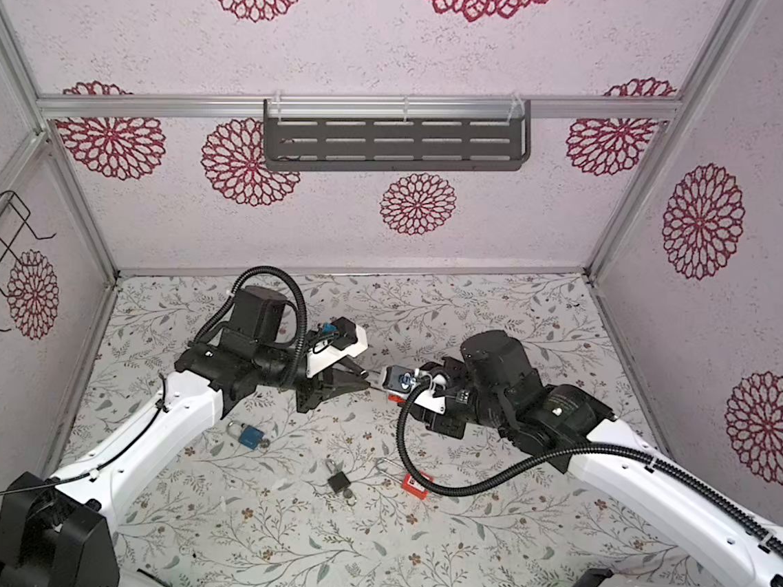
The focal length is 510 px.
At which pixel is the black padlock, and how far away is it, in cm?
(339, 480), 90.7 cm
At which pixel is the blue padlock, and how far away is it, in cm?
(251, 437), 95.7 cm
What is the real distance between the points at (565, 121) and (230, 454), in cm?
90.1
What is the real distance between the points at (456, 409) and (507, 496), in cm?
34.8
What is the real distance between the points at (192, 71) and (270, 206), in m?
0.32
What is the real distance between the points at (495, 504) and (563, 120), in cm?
73.3
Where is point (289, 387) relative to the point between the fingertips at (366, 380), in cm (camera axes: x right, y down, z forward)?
-10.7, 0.1, -6.0
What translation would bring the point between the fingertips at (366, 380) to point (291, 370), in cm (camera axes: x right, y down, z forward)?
-10.3, -2.2, -7.3
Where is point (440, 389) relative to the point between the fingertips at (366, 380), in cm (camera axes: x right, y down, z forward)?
8.5, -0.1, -10.2
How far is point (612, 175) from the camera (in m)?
1.09
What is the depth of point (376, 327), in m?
1.14
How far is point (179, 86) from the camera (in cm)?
92.5
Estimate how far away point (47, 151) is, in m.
0.96
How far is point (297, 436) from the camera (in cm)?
97.1
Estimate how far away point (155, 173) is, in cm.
107.0
